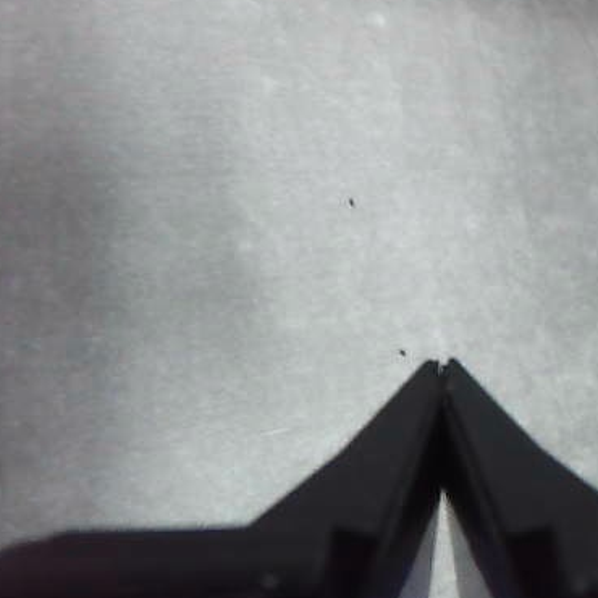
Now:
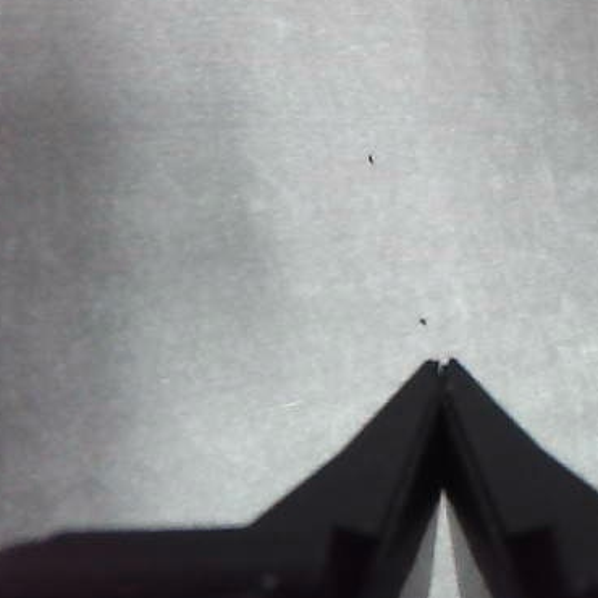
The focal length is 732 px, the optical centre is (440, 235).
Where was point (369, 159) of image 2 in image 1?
[350, 202]
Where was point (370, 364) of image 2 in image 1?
[353, 393]
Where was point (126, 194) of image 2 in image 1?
[124, 237]
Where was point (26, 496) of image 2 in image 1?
[26, 518]
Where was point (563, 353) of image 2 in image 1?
[538, 382]
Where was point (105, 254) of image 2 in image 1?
[103, 292]
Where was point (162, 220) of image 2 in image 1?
[156, 260]
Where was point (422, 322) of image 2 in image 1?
[402, 353]
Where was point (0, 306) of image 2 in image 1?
[6, 340]
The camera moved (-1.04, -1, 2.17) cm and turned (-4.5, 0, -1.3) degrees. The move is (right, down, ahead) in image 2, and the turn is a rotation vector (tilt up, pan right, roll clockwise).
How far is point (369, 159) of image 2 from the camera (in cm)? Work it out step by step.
Same point in image 1: (350, 202)
Lens distortion: small
With the camera's turn undone = (350, 202) rotated by (4.5, 0, 1.3) degrees = (351, 142)
Shift in x = 351 - 369 = -18 px
Pixels from centre = 351 - 440 = -89 px
Depth = (focal length * move right - pixels from centre * move ahead) / shift = (732 * (-1.04) - (-89) * 2.17) / (-18) = (-761.28 - (-193.13)) / (-18) = -568.15 / (-18) = 31.6 cm
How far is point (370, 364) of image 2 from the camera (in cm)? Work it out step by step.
Same point in image 1: (353, 393)
Lens distortion: small
With the camera's turn undone = (353, 393) rotated by (4.5, 0, 1.3) degrees = (351, 332)
Shift in y = 332 - 364 = -32 px
Pixels from centre = 332 - 235 = 97 px
Depth = (focal length * move down - pixels from centre * move ahead) / shift = (732 * (-1) - 97 * 2.17) / (-32) = (-732 - 210.49) / (-32) = -942.49 / (-32) = 29.5 cm
